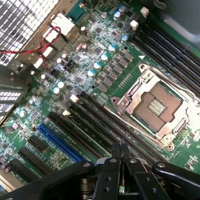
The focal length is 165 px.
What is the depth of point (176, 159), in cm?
20.8
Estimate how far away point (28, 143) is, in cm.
21.8
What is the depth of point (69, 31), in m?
0.189
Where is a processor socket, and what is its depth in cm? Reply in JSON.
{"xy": [155, 106], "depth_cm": 20.9}
